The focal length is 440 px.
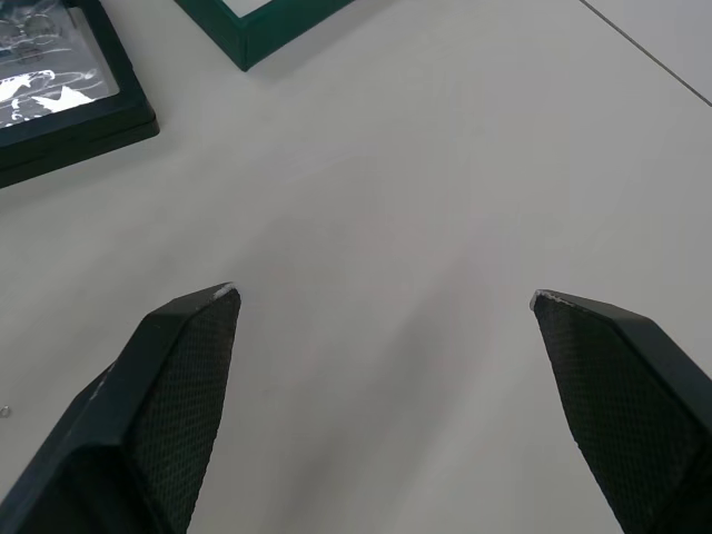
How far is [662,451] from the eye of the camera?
0.201ft

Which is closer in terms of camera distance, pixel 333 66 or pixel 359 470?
pixel 359 470

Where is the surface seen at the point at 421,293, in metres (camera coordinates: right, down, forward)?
(0.024, 0.010, 0.154)

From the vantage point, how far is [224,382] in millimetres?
90

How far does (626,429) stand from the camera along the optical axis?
6.8cm

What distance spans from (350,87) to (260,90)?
3.6 cm

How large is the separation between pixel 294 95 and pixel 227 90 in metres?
0.025

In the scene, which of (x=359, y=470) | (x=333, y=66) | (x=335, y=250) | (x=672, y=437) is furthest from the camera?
(x=333, y=66)

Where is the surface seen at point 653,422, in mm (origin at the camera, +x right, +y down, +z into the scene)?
(44, 23, 63)

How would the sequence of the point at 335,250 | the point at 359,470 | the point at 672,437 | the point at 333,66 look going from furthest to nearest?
the point at 333,66 → the point at 335,250 → the point at 359,470 → the point at 672,437

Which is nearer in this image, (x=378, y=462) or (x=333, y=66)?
(x=378, y=462)

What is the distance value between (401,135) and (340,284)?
0.218 feet

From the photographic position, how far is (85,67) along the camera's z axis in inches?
5.82

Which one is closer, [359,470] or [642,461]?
[642,461]

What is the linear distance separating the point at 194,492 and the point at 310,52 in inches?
6.32

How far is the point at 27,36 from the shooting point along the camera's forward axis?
14.6 cm

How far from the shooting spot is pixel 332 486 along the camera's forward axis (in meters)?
0.125

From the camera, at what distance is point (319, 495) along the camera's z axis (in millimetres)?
122

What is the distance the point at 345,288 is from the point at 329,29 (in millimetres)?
110

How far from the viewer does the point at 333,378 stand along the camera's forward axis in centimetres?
13.7

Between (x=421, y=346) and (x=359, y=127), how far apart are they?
0.284ft

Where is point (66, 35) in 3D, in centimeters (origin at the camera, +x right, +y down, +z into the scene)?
(-9.9, -8.0, 14.8)

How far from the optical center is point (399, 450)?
13.5cm
